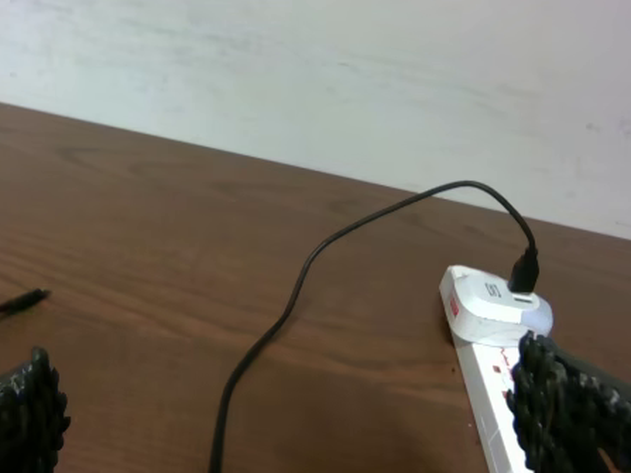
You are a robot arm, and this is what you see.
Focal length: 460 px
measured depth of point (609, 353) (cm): 41.4
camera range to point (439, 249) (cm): 50.7
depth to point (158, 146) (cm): 59.0
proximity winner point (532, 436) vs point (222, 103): point (532, 436)
